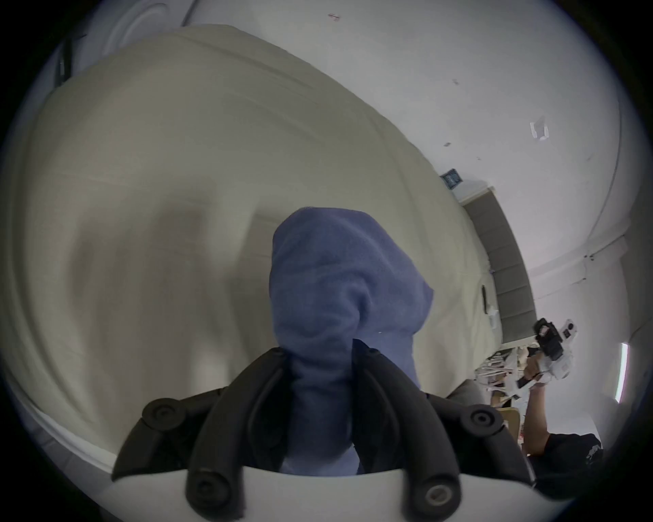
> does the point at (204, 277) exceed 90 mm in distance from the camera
yes
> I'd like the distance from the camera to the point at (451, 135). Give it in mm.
870
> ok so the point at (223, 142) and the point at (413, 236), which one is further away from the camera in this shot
point at (413, 236)
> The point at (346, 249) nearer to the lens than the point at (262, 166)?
yes
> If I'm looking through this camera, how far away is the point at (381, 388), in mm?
61
